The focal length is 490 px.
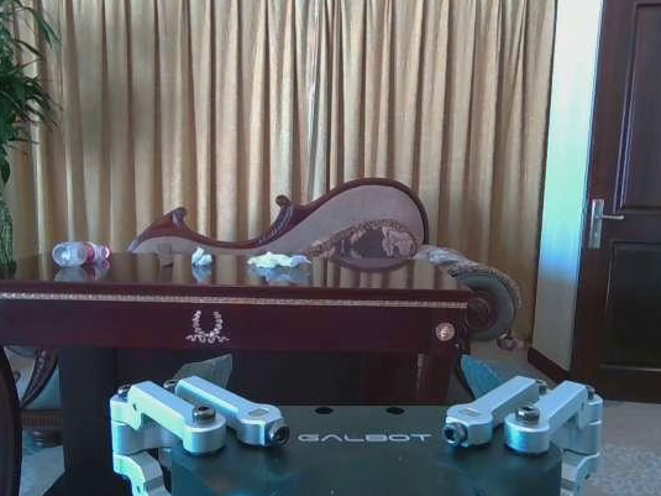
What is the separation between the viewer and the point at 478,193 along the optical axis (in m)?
3.249

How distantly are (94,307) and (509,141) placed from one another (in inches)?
113.72

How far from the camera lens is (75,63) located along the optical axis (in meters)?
3.021

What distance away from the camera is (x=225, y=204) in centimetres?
316.2

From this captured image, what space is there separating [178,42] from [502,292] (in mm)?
2488

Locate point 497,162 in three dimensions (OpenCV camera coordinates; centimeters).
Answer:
(111.6, -57.1, 324.6)

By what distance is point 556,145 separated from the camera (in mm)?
2738

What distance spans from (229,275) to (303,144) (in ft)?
6.892

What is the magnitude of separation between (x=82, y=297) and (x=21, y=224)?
252.2 cm

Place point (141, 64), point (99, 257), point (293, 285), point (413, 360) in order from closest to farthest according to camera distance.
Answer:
point (293, 285) < point (99, 257) < point (413, 360) < point (141, 64)

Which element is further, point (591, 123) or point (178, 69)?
point (178, 69)

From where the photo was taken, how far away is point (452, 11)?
3.124 metres

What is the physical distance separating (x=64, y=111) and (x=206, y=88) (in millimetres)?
922

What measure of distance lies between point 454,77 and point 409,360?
89.01 inches

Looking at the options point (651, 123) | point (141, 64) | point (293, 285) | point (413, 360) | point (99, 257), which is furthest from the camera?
point (141, 64)

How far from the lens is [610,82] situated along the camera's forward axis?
229.2 centimetres

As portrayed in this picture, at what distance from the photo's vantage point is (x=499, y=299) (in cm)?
186.0

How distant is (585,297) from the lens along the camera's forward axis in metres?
2.412

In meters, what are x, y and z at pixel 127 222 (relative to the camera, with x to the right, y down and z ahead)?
(-1.342, -0.172, 3.183)

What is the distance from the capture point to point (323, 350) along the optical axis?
111.2 centimetres

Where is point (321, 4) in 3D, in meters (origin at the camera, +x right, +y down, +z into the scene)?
(-0.054, -1.539, 3.054)

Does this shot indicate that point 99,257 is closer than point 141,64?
Yes
